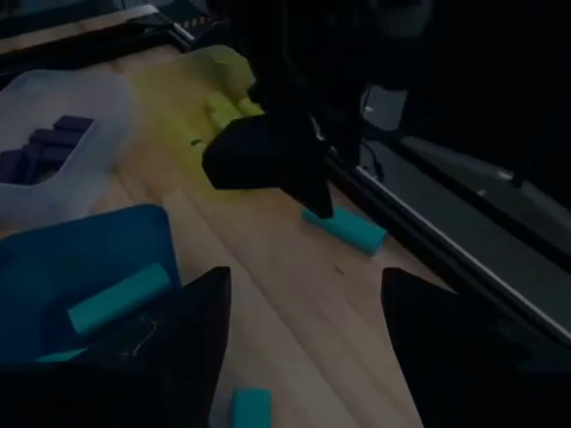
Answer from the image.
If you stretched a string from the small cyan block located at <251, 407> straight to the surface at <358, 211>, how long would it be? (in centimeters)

20.7 centimeters

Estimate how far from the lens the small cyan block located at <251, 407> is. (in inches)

9.6 inches

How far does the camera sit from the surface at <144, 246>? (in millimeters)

305 millimeters

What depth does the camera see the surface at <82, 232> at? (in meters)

0.281 meters

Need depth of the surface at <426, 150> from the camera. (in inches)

71.2 inches

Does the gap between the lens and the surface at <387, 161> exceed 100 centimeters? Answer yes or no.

yes

